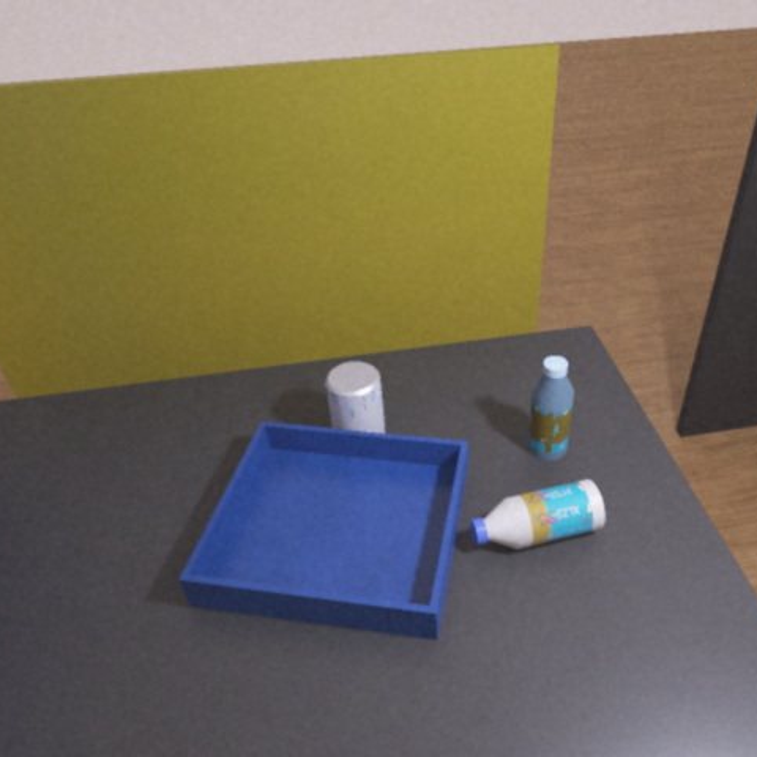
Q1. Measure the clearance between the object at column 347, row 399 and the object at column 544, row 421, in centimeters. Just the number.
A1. 20.7

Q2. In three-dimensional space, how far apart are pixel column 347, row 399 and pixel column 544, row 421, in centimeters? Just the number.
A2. 26.4

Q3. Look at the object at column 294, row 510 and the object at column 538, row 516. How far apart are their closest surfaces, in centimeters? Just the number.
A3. 1.9

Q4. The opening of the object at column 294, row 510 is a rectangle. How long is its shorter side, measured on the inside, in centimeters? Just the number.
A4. 24.5

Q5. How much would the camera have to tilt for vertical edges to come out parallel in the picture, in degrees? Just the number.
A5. 39

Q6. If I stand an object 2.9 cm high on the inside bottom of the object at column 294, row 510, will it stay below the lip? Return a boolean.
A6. True

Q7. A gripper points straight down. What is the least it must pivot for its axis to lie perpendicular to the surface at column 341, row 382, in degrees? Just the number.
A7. 2

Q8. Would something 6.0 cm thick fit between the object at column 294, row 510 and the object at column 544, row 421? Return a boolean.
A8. True

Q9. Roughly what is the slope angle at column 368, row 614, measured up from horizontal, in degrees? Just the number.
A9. 90

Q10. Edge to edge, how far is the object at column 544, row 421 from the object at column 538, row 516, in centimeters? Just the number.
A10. 8.1

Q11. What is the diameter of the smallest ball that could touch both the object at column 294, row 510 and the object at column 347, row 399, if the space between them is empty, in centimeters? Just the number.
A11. 0.8

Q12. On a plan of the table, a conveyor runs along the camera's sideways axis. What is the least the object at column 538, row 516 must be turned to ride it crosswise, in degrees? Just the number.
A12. 82

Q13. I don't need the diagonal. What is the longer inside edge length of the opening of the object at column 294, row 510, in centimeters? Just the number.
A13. 27.4

